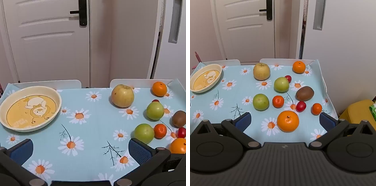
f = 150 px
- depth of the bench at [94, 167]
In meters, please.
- 0.301 metres
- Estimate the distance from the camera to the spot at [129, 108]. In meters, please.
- 0.467 metres
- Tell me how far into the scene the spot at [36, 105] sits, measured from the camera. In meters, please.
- 0.458 metres
